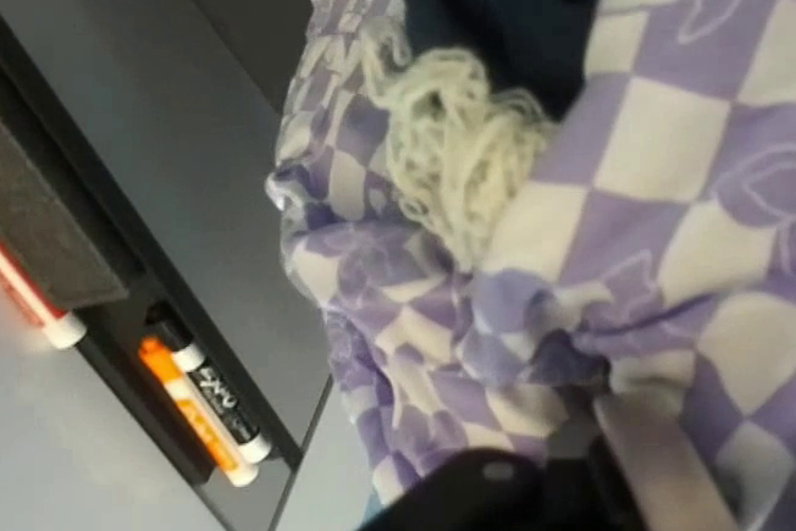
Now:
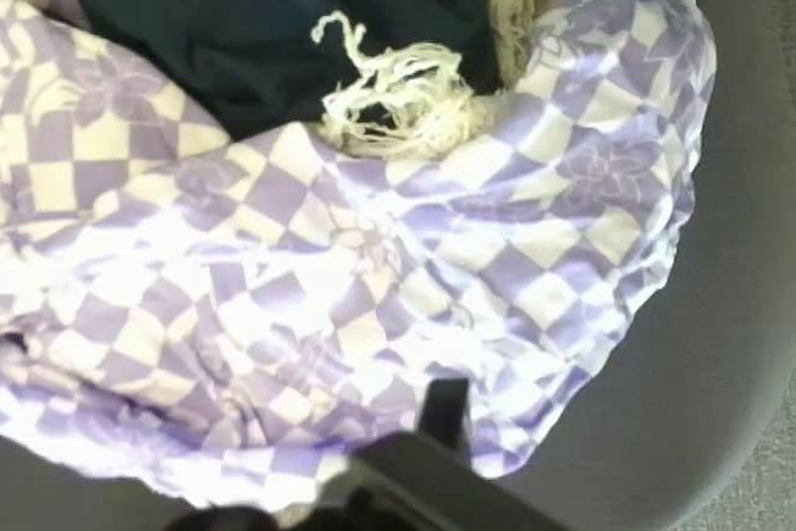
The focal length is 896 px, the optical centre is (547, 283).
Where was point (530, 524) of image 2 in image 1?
on the gripper
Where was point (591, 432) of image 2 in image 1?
out of view
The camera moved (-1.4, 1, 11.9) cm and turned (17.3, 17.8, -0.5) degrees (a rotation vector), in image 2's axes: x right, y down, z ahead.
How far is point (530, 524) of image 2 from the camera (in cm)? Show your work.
In image 1: it moves with the camera, so can't triangulate
Estimated depth ≈ 9.7 cm
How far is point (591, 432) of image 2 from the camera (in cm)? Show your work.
In image 1: out of view, so can't triangulate
Estimated depth ≈ 46.5 cm
